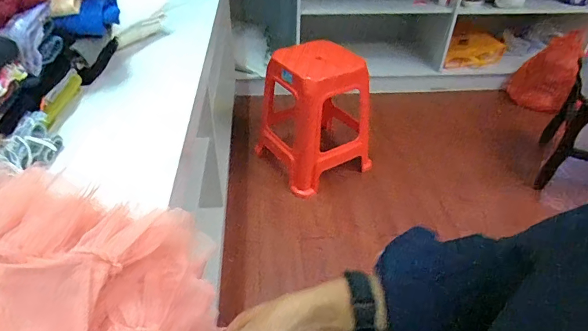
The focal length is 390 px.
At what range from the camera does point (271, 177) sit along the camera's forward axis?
1.69m

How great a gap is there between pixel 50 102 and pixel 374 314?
0.62 metres

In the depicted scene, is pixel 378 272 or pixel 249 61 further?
pixel 249 61

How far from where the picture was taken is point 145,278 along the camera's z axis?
1.332 ft

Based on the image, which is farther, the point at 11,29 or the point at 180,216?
the point at 11,29

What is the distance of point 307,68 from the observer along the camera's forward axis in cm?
154.0

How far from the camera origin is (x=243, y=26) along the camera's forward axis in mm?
2107

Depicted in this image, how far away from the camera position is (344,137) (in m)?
1.91

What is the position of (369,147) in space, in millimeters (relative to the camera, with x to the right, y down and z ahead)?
(336, -79, 1732)

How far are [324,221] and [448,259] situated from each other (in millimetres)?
1202

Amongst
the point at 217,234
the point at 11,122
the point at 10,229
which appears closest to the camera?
the point at 10,229

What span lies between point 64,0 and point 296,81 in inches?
33.60

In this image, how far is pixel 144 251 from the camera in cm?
40.2

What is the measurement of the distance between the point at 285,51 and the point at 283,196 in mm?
588

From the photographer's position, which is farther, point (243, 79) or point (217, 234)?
point (243, 79)

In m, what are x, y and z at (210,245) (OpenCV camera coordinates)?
(-0.114, 0.110, 0.529)

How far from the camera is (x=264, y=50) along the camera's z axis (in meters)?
2.34

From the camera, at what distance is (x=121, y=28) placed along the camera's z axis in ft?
3.12

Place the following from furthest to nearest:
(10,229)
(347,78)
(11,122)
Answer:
(347,78), (11,122), (10,229)

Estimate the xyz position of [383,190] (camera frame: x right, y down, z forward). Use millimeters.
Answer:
(447, 123, 1930)

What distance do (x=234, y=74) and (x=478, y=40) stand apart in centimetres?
150.2

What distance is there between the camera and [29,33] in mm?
593

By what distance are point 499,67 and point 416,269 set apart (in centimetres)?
240.7
